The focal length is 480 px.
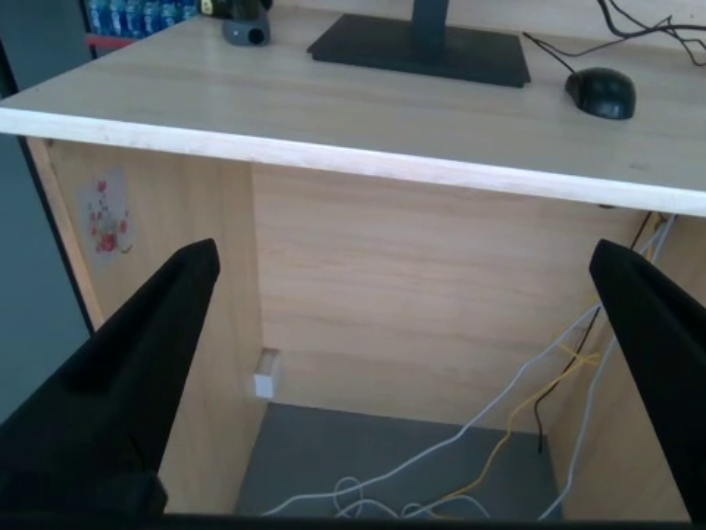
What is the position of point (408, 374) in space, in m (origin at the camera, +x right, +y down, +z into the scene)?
(0.124, 0.254, 1.087)

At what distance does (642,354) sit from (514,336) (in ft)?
3.050

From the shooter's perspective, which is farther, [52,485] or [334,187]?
[334,187]

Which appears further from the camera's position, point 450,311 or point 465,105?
point 450,311

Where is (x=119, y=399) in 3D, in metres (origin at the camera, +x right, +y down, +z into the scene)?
(-0.038, 0.022, 0.079)

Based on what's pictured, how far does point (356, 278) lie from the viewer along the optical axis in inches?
36.77

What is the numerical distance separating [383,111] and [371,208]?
1.499 ft

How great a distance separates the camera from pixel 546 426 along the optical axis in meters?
1.127

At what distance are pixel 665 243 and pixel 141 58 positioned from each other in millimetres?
808

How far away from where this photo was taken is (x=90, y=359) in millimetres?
86

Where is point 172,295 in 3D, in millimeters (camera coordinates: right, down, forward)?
(-39, 7, 104)

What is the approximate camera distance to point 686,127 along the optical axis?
1.335ft

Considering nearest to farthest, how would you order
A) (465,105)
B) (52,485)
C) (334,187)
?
(52,485) < (465,105) < (334,187)

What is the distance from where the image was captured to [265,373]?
1038 mm

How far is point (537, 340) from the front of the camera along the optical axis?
982mm

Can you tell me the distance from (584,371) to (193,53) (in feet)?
3.079

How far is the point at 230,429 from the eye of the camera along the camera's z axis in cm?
92.2

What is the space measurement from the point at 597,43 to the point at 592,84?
25.9 cm

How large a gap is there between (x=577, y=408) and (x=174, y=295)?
42.98 inches

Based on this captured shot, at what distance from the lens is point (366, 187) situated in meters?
0.816

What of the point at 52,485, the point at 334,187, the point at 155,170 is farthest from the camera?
the point at 334,187

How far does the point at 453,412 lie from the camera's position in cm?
115.3

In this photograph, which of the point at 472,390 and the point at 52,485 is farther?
the point at 472,390
